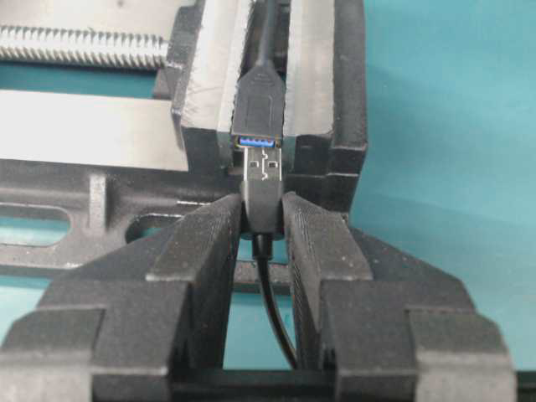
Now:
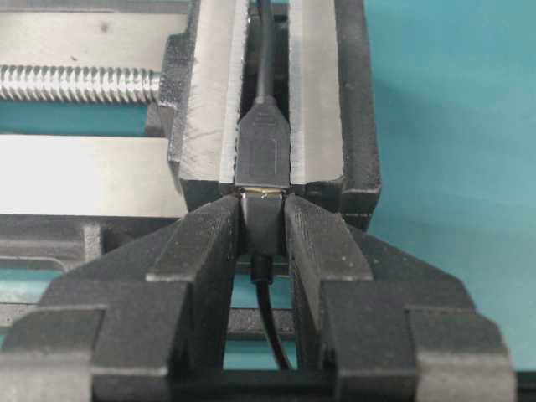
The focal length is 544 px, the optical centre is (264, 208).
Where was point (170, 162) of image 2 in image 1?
[173, 115]
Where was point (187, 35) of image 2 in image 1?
[196, 7]
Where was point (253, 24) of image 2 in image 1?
[258, 2]
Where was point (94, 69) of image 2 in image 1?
[108, 33]
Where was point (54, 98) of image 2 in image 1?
[70, 59]
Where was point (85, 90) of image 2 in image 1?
[99, 52]
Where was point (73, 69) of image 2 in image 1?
[89, 32]
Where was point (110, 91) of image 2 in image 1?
[122, 55]
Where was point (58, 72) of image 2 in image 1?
[74, 35]
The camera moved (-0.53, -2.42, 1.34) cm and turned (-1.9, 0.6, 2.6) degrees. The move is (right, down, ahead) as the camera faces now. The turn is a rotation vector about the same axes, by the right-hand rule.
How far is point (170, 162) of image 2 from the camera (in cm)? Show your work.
Same point in image 1: (173, 115)
Lens distortion: small
With the camera's turn undone = (173, 115) rotated by (1.9, -0.6, -2.6) degrees = (162, 101)
Shift in y = 101 - 162 = -61 px
Pixels from centre = 101 - 208 = -107 px
Depth = (focal length * move down - pixels from centre * move ahead) / shift = (544 * (-2.42) - (-107) * 1.34) / (-61) = (-1316.48 - (-143.38)) / (-61) = -1173.1 / (-61) = 19.2 cm
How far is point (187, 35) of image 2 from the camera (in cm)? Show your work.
Same point in image 1: (196, 7)
Lens distortion: small
With the camera's turn undone = (196, 7) rotated by (1.9, -0.6, -2.6) degrees = (180, -11)
Shift in y = -11 - 35 = -46 px
Pixels from centre = -11 - 208 = -219 px
Depth = (focal length * move down - pixels from centre * move ahead) / shift = (544 * (-2.42) - (-219) * 1.34) / (-46) = (-1316.48 - (-293.46)) / (-46) = -1023.02 / (-46) = 22.2 cm
